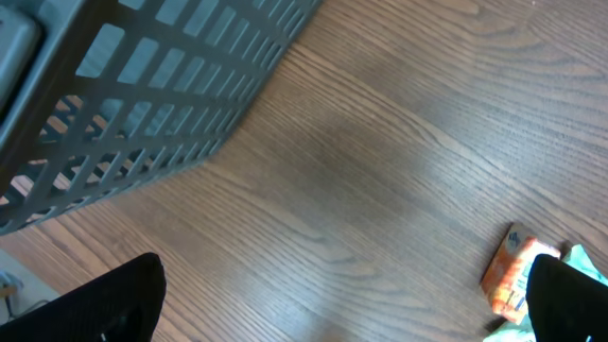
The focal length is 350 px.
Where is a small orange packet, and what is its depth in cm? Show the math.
Position in the image: (505, 277)
Edges: (495, 312), (536, 238)
Span in the image = sqrt((536 - 495)**2 + (312 - 238)**2) = 85 px
Physical span ~ 7.4 cm
Depth = focal length * physical span / span in the image = 350 * 7.4 / 85 = 30.5 cm
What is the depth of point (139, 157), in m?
0.245
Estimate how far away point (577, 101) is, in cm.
32.8
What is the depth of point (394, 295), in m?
0.366
